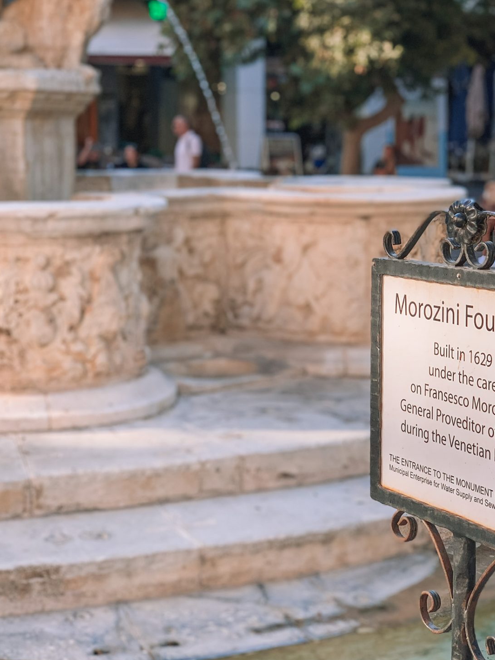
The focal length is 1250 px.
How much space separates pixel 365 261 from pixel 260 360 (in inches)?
32.3

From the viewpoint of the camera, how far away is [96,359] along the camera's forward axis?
5.87m

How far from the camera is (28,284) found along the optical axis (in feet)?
18.4

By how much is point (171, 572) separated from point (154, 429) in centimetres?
125

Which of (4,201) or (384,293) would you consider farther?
(4,201)

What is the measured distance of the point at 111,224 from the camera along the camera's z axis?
5785 mm

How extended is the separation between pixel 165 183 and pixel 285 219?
218cm

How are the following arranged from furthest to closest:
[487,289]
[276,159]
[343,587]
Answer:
[276,159]
[343,587]
[487,289]

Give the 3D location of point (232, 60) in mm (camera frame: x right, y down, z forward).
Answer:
(-235, -4273, 19695)

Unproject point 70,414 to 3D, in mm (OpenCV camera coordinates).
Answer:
(-807, 383, 5712)

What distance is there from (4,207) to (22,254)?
0.77 ft

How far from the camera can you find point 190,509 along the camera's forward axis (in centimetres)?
507

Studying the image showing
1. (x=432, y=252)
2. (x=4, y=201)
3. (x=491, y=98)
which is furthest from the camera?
(x=491, y=98)

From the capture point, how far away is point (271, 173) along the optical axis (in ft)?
55.7

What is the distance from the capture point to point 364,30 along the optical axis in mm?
16642

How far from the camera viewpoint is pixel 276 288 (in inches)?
289

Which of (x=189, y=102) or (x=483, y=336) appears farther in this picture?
(x=189, y=102)

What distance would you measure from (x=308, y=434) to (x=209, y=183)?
12.0ft

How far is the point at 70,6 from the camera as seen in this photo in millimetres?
7044

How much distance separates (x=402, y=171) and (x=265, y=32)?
30.7 feet

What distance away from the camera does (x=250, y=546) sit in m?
4.70

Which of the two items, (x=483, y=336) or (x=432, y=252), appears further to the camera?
(x=432, y=252)

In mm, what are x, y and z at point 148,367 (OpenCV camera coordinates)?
(-504, 190, 6381)
